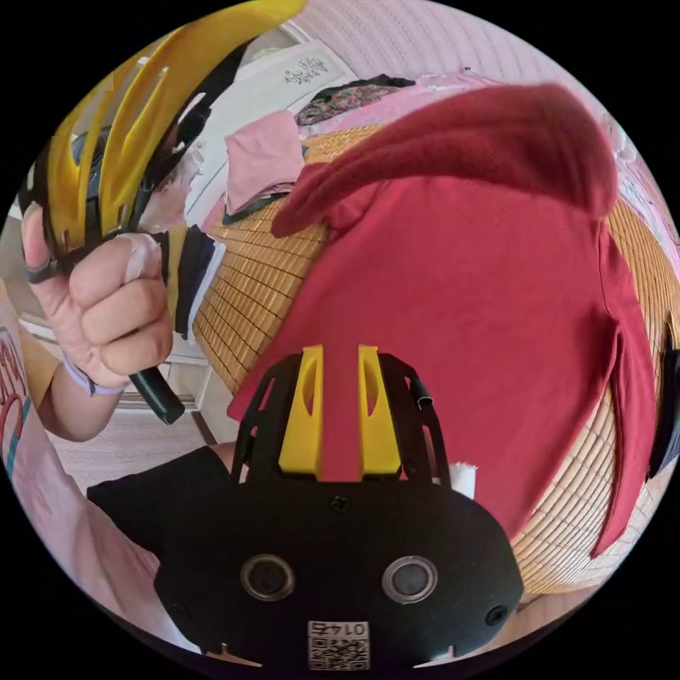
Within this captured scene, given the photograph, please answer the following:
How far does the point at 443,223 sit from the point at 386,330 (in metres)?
0.183

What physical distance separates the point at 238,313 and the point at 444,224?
16.82 inches

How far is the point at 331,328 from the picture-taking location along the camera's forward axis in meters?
0.284

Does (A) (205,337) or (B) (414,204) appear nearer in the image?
(B) (414,204)

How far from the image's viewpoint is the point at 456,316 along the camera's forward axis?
0.212m

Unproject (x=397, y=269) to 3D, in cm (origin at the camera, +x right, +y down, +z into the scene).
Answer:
(7.7, -10.6, 25.6)

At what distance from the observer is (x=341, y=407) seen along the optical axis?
25.5 cm

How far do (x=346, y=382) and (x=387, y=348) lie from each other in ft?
0.226

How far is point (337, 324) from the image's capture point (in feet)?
0.924

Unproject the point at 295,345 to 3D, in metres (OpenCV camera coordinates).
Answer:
(-0.074, -0.002, 0.308)

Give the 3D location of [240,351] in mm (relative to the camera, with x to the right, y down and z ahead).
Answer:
(-206, 10, 372)

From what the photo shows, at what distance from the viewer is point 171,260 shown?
36.2cm

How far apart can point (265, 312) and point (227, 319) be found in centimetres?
13.7

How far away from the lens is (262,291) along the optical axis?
376mm

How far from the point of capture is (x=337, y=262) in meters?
0.298

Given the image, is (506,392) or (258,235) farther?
(258,235)

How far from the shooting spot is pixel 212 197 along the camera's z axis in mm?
706

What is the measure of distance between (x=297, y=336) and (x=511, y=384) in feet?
0.982

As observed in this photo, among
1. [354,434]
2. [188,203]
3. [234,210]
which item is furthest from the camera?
[188,203]

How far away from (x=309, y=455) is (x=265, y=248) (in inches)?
18.23

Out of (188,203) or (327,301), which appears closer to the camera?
(327,301)

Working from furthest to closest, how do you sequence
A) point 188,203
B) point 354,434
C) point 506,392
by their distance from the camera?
point 188,203 > point 354,434 > point 506,392

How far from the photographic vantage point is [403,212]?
269 mm
